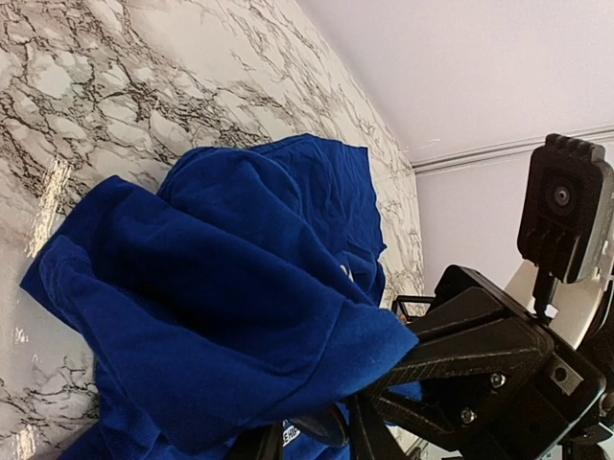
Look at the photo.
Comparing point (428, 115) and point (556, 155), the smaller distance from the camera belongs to point (556, 155).
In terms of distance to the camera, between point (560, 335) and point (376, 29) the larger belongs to point (376, 29).
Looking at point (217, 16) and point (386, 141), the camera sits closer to point (217, 16).
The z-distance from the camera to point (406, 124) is seventy-three centimetres.
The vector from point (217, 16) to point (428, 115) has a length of fifty-eight centimetres.
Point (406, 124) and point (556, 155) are seventy centimetres apart.
